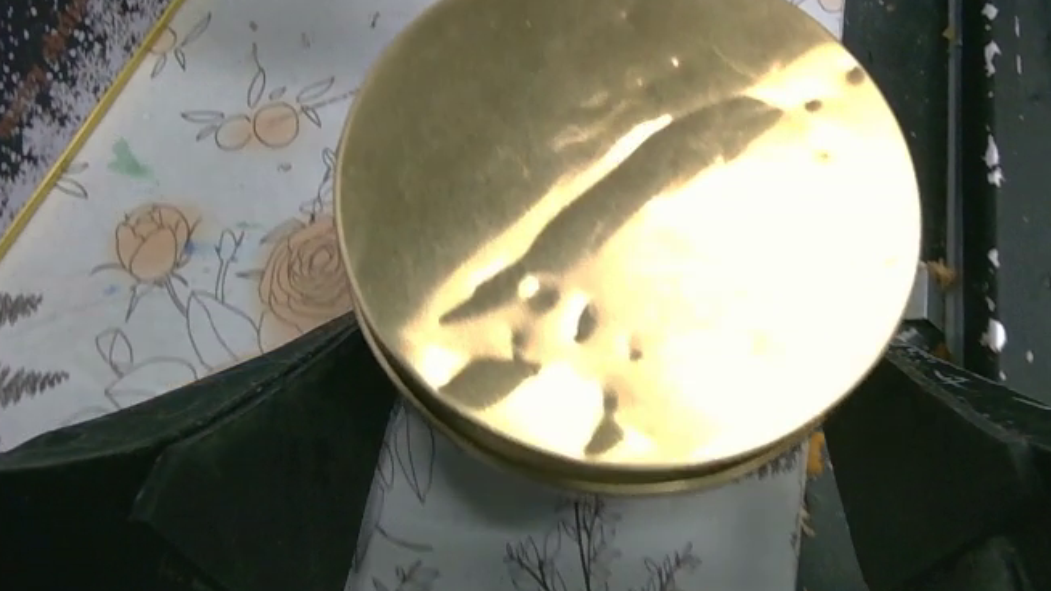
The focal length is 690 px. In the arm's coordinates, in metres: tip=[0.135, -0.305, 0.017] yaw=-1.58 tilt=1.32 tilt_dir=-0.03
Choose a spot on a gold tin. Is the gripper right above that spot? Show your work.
Gold tin: pixel (627, 187)
Going straight down, the gripper lands at: (599, 320)
Offset right in the picture: about 0.000 m
Offset up in the picture: about -0.001 m
Picture right, in the arm's axes = (cos(yaw), sin(yaw)) = (cos(-1.58), sin(-1.58)) = (-0.009, -1.000)
Picture up, in the arm's axes = (-sin(yaw), cos(yaw)) = (1.000, -0.009)
Move = offset right * picture right + offset up * picture up = 0.000 * (-0.009, -1.000) + (-0.001) * (1.000, -0.009) = (-0.001, 0.000) m
Target = tip + move = (0.135, -0.305) + (-0.001, 0.000) = (0.134, -0.305) m
Length of the move = sqrt((-0.001)^2 + 0.000^2) = 0.001 m
Lined up (within 0.02 m)? 0.001 < 0.02, so yes
